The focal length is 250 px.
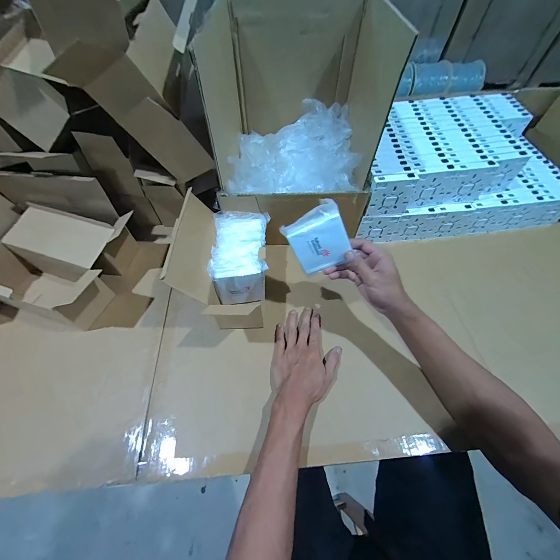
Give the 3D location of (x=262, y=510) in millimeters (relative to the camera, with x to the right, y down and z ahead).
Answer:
(-21, 281, 305)

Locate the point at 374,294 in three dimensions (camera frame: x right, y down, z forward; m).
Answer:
(0.148, 0.023, 0.392)

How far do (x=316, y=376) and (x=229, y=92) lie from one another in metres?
0.629

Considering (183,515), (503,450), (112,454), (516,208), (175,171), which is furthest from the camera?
(183,515)

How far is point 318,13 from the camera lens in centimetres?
50.7

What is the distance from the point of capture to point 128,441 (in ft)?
1.287

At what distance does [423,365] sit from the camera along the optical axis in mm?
396

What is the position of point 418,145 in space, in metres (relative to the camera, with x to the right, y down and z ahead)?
(0.303, -0.296, 0.550)

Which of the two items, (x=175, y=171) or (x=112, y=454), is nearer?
(x=112, y=454)

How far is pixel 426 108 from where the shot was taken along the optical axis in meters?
0.629

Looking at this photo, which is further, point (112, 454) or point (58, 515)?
point (58, 515)

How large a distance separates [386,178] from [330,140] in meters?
0.197

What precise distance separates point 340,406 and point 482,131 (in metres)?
0.677

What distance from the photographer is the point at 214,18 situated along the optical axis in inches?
18.55

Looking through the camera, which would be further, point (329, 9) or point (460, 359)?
point (329, 9)

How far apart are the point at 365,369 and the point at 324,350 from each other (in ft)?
0.251

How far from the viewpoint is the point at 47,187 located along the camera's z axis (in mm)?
493

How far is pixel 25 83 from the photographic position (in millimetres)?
393

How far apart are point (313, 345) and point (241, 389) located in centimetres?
14.5

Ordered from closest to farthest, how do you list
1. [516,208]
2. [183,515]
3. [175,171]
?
[175,171]
[516,208]
[183,515]

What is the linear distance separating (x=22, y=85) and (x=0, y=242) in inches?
11.96

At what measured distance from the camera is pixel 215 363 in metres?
0.450

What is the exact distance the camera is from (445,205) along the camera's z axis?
22.41 inches
